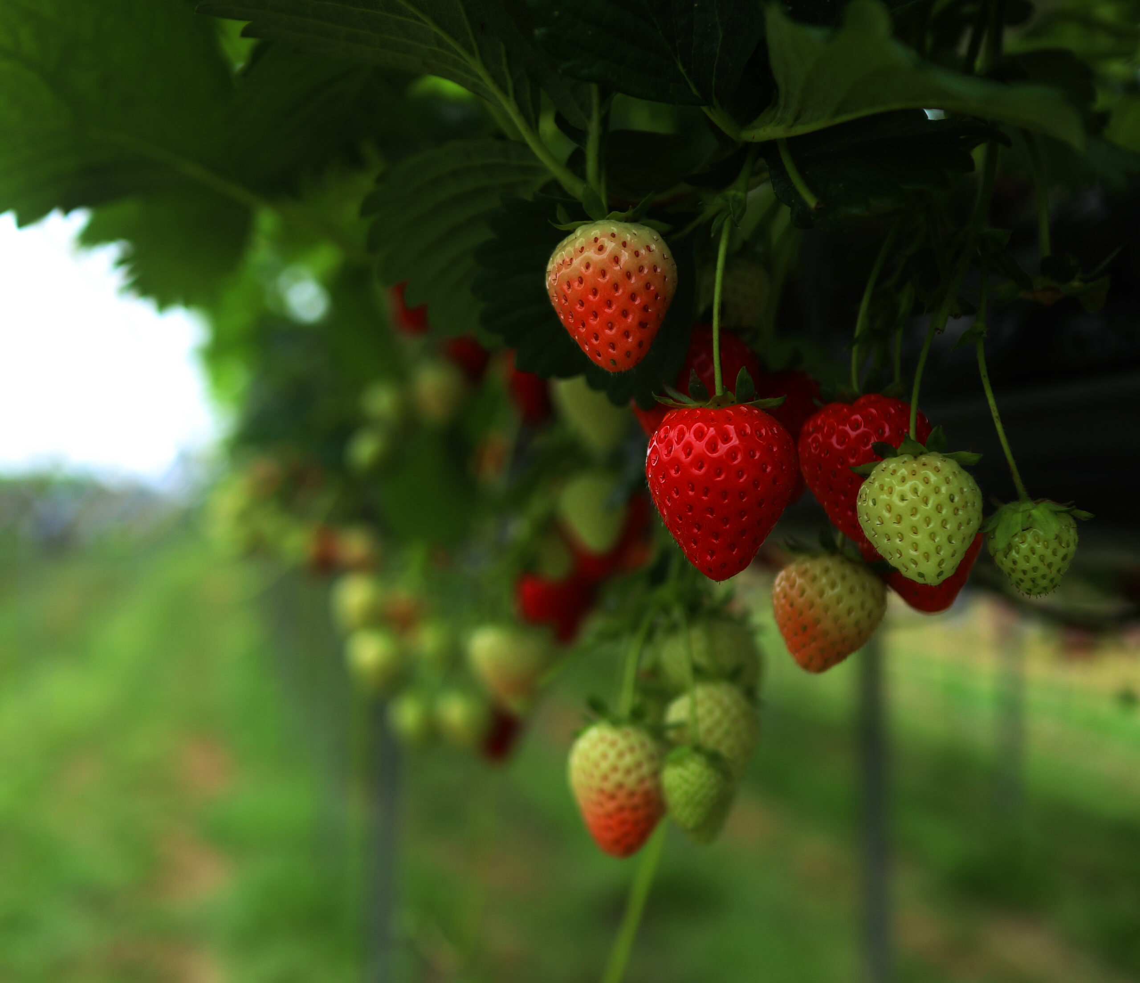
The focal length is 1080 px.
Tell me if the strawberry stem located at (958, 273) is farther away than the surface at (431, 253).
Nope
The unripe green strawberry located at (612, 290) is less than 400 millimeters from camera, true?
Yep
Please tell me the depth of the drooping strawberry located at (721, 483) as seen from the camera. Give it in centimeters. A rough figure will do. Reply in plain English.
The distance between the lens and the drooping strawberry located at (721, 483) is 25 centimeters.
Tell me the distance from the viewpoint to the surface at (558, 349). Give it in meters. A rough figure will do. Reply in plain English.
Relative to the camera, the surface at (558, 349) sits at a depth of 0.32 meters.
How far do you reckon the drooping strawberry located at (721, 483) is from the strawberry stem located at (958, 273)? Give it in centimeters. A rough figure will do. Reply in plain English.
The direct distance between the drooping strawberry located at (721, 483) and the strawberry stem located at (958, 273) works out to 8 centimeters.
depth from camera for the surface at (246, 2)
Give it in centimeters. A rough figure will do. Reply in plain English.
Measured from the camera, the surface at (246, 2) is 25 centimeters away.
